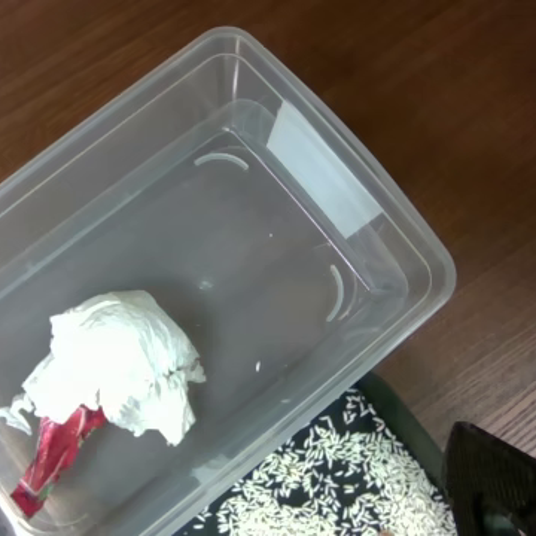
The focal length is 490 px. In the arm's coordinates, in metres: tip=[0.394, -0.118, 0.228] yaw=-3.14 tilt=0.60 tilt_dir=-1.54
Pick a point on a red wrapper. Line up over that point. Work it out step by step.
Red wrapper: pixel (61, 438)
Where the gripper would land: (218, 378)
Error right in the image: about -0.097 m
Error up in the image: about -0.037 m
Image right, in the arm's axes = (cos(yaw), sin(yaw)) = (cos(-3.14), sin(-3.14)) = (-1.000, -0.002)
Image up, in the arm's axes = (-sin(yaw), cos(yaw)) = (0.002, -1.000)
Move = error right * image right + error up * image up = -0.097 * (-1.000, -0.002) + (-0.037) * (0.002, -1.000) = (0.097, 0.037) m
Goal = tip + move = (0.394, -0.118) + (0.097, 0.037) = (0.491, -0.081) m
Length of the move = sqrt(0.097^2 + 0.037^2) = 0.104 m
Lined up before moving (within 0.02 m)? 0.104 >= 0.02, so no
